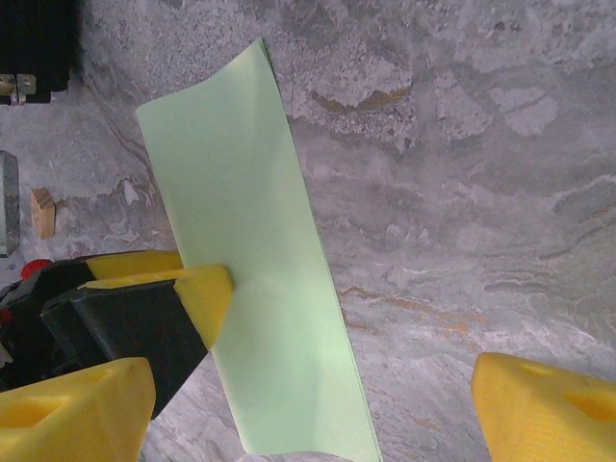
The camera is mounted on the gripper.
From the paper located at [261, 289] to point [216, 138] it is 8 centimetres.
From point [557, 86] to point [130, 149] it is 25 centimetres.
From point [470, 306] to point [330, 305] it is 6 centimetres.
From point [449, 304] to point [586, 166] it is 6 centimetres.
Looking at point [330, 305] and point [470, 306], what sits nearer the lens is point [470, 306].
